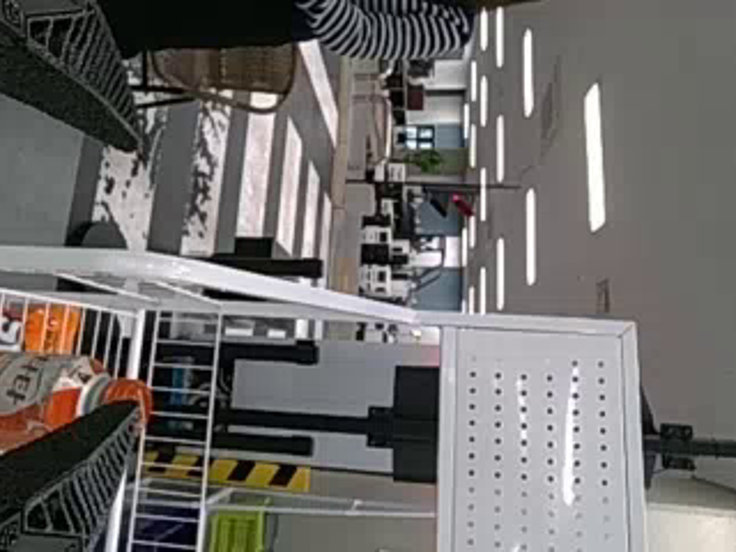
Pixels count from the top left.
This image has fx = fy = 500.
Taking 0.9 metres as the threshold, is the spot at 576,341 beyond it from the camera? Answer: no
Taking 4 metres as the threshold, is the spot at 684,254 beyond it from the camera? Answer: no
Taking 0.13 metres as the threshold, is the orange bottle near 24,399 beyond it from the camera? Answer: yes
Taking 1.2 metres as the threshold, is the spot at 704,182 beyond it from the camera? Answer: yes
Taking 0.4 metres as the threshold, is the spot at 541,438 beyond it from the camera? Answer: yes
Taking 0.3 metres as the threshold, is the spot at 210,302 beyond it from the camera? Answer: yes
